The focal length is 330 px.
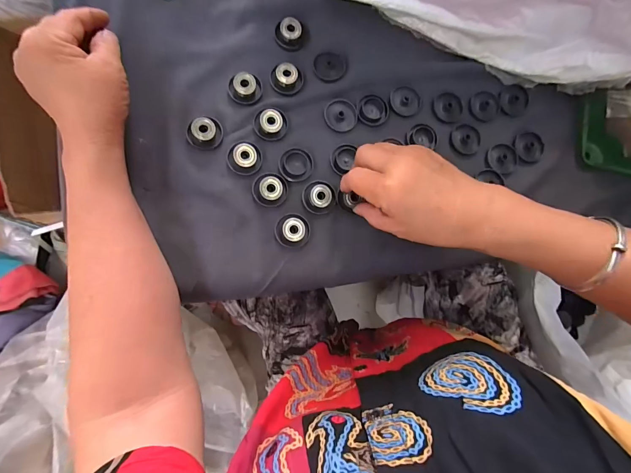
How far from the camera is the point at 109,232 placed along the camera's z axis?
251mm

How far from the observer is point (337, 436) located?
0.246m

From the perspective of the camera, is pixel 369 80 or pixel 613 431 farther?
pixel 369 80

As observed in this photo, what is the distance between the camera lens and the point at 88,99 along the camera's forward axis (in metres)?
0.254

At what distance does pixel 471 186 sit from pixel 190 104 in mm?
267

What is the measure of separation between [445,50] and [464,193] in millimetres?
199

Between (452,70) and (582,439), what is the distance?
0.339 meters

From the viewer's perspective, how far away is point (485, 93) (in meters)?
0.357

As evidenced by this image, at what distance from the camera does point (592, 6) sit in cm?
37.2

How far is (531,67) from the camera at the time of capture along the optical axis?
350 millimetres

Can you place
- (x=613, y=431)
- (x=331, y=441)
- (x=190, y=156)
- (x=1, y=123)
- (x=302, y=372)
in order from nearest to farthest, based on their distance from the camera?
1. (x=613, y=431)
2. (x=331, y=441)
3. (x=190, y=156)
4. (x=302, y=372)
5. (x=1, y=123)

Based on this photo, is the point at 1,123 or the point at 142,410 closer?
the point at 142,410

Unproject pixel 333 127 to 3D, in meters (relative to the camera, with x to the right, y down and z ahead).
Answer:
(0.018, -0.113, 0.337)

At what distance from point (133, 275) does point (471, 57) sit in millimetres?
395

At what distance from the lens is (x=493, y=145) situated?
35.4 centimetres

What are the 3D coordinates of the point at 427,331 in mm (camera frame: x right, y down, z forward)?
(126, 107, 367)

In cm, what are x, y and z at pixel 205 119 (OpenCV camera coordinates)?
(-10.5, -11.2, 31.2)

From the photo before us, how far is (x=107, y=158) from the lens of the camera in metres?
0.264

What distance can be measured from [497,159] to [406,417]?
0.903ft

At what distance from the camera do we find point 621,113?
337mm

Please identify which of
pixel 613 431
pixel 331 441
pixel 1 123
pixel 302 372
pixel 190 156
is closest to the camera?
pixel 613 431

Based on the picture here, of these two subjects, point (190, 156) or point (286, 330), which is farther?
point (286, 330)
